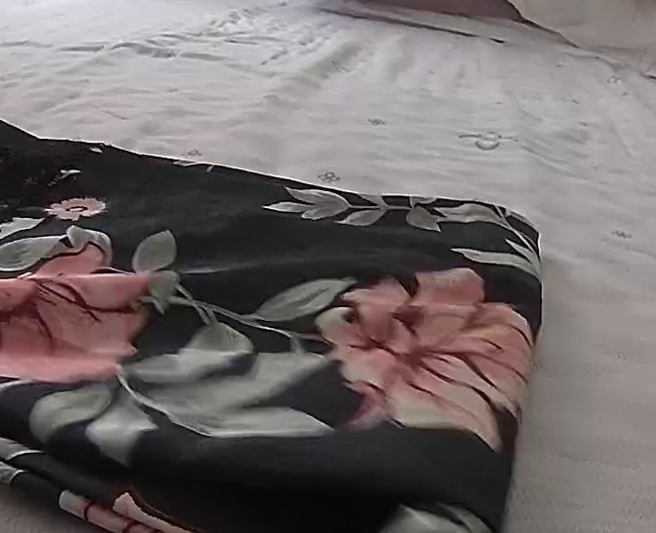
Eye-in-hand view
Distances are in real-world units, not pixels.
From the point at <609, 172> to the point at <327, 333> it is 37.3 cm.
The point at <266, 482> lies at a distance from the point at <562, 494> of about 8.6 cm.
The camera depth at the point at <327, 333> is 21.9 cm.
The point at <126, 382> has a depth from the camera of 19.4 cm.
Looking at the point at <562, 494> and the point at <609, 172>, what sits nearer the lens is the point at <562, 494>.
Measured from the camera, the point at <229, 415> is 17.8 cm away.
